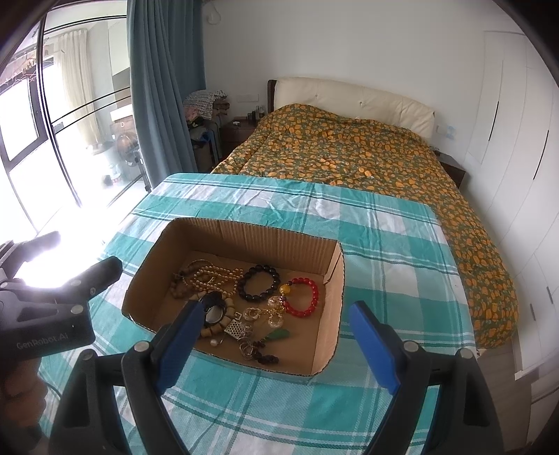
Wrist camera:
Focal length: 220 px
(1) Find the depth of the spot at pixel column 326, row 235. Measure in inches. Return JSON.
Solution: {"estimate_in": 17.8}
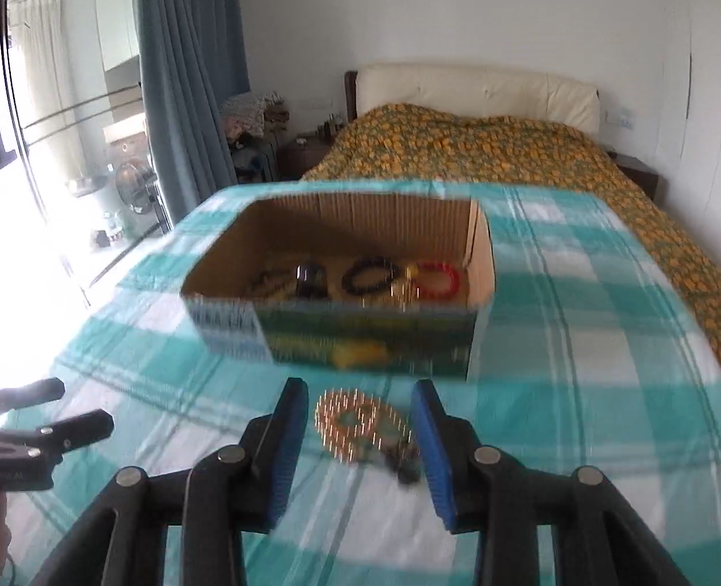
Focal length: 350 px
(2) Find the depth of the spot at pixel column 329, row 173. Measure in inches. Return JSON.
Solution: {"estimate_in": 65.7}
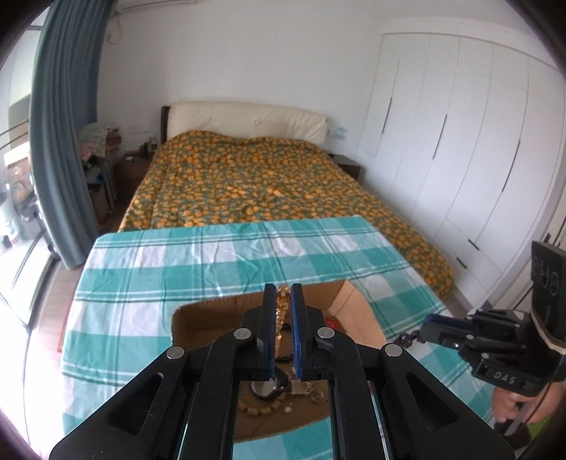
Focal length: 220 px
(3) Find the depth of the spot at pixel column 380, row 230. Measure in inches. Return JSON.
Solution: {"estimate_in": 48.9}
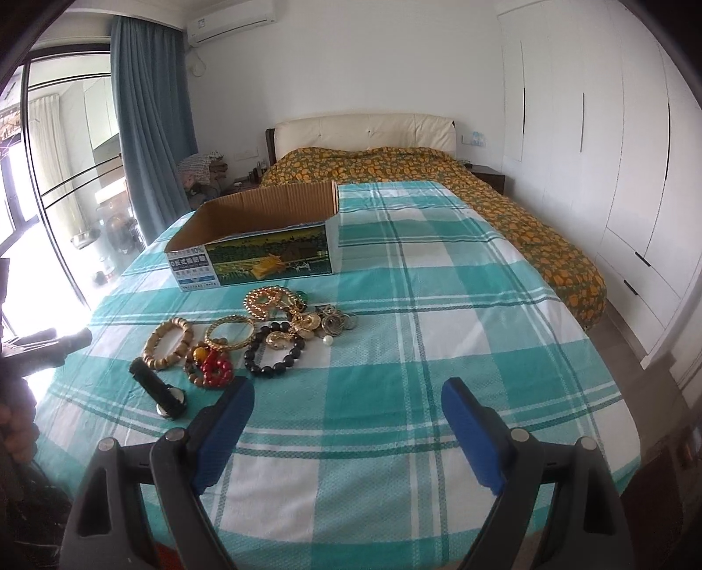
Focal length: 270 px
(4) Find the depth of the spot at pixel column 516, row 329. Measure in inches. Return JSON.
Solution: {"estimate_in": 11.0}
